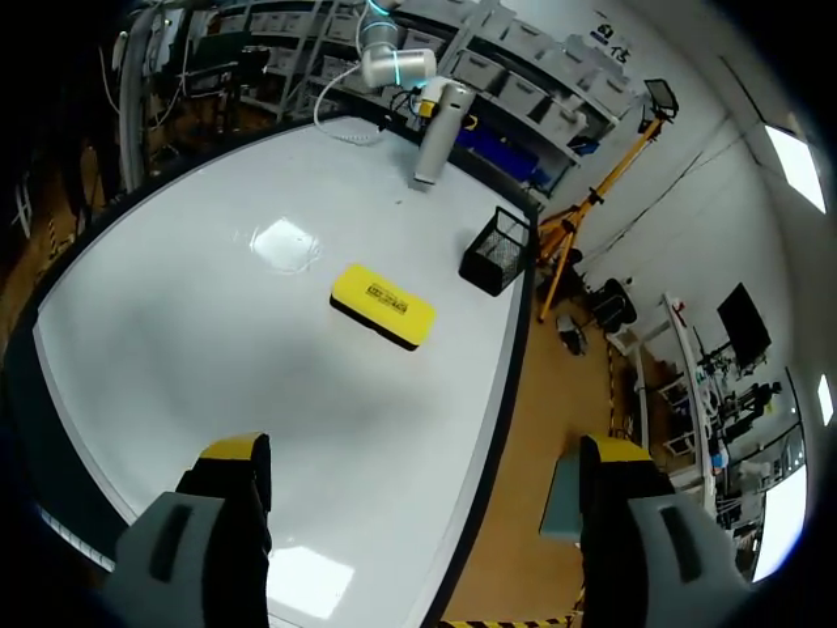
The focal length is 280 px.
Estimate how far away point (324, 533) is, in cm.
16.2
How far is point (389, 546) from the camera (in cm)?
17.5
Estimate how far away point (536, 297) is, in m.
1.971
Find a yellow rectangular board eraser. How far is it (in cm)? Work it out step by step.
Position in the image: (402, 317)
Edge pixels: (337, 280), (427, 332)
Size in pixels = sqrt((427 - 337)^2 + (332 - 280)^2) = 104 px
True size: about 10.8 cm
Distance from the camera = focal length * true size / size in pixels = 280 * 10.8 / 104 = 29.1 cm
